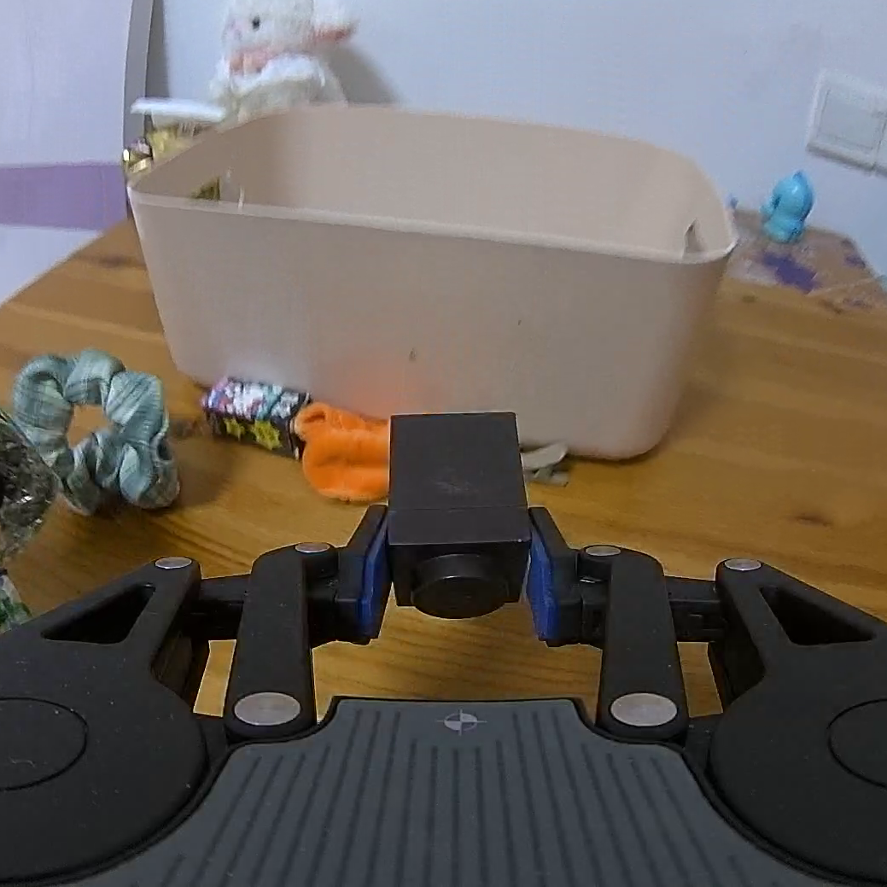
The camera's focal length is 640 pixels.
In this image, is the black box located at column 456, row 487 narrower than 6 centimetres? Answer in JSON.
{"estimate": true}

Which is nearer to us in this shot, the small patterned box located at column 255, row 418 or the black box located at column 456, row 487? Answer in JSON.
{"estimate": "black box"}

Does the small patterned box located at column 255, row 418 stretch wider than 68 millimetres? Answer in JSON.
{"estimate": false}

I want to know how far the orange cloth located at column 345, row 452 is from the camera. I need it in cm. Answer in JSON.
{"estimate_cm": 28.5}

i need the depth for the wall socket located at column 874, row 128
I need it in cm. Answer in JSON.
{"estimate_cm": 56.0}

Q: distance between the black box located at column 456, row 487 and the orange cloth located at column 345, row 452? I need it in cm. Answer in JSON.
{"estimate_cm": 15.8}

